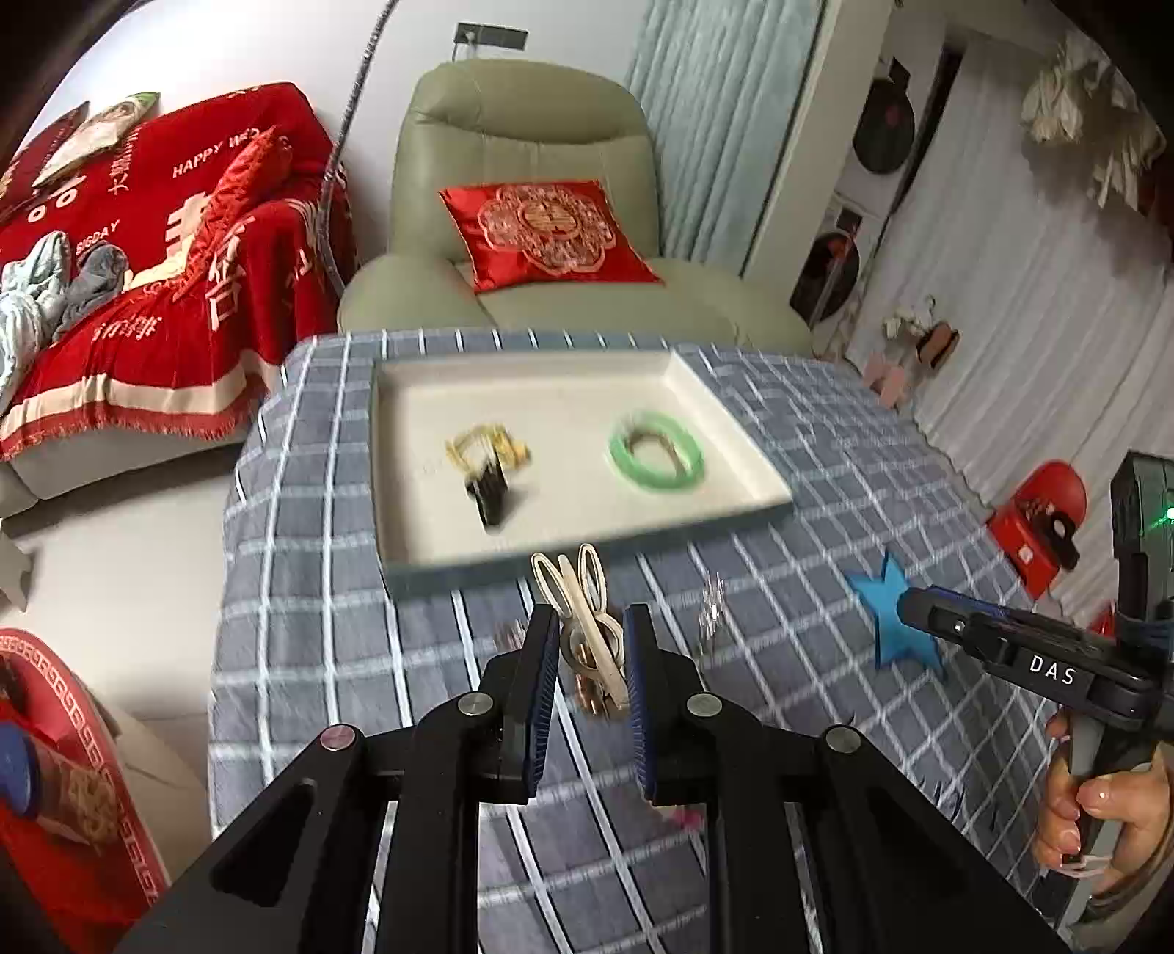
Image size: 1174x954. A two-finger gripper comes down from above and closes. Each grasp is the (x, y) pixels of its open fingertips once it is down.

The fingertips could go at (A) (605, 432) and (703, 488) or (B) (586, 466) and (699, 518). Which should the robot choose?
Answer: A

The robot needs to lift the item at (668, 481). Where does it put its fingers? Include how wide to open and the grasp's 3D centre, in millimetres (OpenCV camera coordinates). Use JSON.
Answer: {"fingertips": [[602, 437], [708, 481]], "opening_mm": 90, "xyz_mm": [49, -33, 352]}

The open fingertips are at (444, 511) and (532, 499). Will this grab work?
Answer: Yes

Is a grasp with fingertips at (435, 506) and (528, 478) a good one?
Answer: Yes

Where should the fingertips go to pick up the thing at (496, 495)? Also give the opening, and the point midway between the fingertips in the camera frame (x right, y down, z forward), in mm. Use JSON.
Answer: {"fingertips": [[459, 511], [520, 495]], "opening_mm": 42, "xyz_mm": [-65, 1, 282]}

